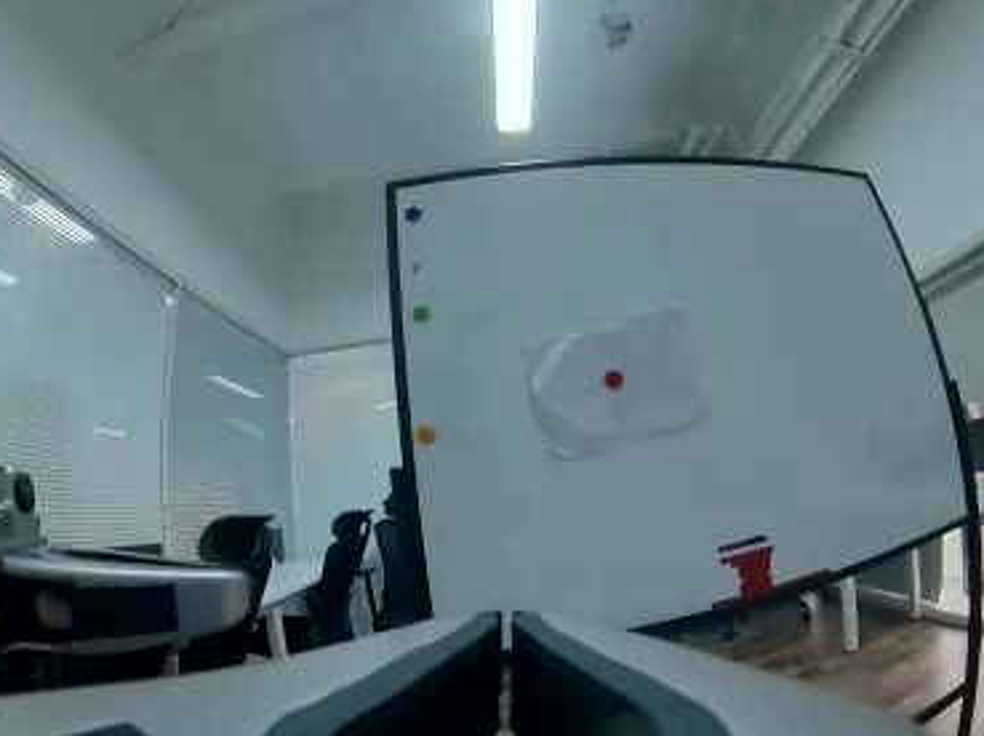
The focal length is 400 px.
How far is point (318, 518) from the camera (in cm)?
292.8
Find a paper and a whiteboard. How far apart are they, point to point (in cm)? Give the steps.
Paper: pixel (638, 404), depth: about 64.9 cm
Whiteboard: pixel (790, 454), depth: about 62.8 cm
Difference in the image plane: about 29.9 cm
Depth difference = 64.9 - 62.8 = 2.1 cm
Total distance = sqrt(difference in the image plane^2 + depth difference^2) = sqrt(29.9^2 + 2.1^2) = 30.0 cm
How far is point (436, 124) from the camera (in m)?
2.511
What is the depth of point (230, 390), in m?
2.318
